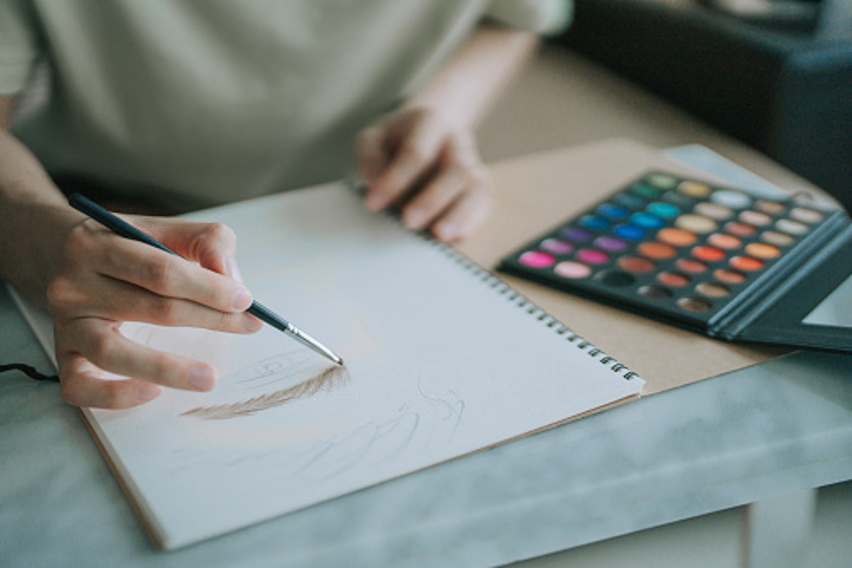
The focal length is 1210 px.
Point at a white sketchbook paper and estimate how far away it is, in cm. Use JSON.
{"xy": [349, 414], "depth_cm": 55.2}
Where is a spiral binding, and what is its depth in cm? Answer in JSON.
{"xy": [510, 295], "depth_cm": 64.1}
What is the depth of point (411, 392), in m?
0.565
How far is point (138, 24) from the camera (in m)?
0.783
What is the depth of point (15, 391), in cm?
58.8
